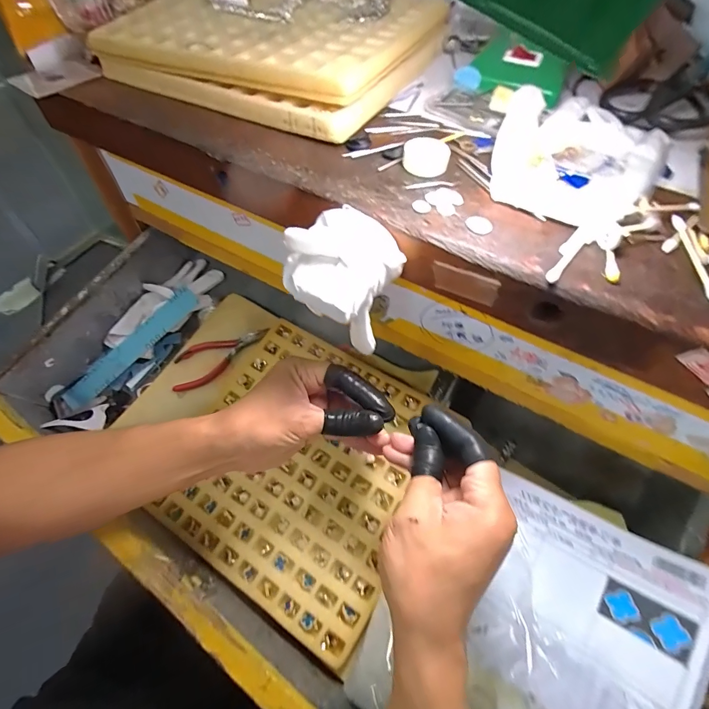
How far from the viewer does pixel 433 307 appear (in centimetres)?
30.7

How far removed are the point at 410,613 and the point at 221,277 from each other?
0.479 metres

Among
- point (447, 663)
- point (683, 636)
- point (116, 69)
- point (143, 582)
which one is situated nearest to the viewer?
point (447, 663)

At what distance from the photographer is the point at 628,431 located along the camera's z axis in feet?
0.958

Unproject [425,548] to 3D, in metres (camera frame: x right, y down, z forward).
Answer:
(0.041, 0.111, 0.218)

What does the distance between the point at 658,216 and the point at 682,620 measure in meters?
0.285

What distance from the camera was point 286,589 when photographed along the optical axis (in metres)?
0.358

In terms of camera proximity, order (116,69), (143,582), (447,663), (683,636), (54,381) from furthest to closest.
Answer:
(54,381)
(116,69)
(143,582)
(683,636)
(447,663)

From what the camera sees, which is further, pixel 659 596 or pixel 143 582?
pixel 143 582

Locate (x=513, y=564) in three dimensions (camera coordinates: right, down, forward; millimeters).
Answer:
(136, 180, 326)

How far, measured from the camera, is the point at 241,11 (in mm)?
365

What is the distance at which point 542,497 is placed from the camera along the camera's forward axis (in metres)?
0.339

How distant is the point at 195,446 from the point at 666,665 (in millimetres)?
366

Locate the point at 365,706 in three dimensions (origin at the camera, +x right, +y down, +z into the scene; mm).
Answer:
(9, 300, 324)

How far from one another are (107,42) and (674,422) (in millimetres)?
539

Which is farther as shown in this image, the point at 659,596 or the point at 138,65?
the point at 138,65

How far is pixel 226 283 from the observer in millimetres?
548

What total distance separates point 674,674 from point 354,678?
243mm

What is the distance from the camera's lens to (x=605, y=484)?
402 mm

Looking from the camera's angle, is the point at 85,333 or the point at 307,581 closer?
the point at 307,581

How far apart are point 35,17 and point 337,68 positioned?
0.298 metres

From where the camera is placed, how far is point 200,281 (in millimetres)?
539

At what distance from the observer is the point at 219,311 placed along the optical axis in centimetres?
50.8
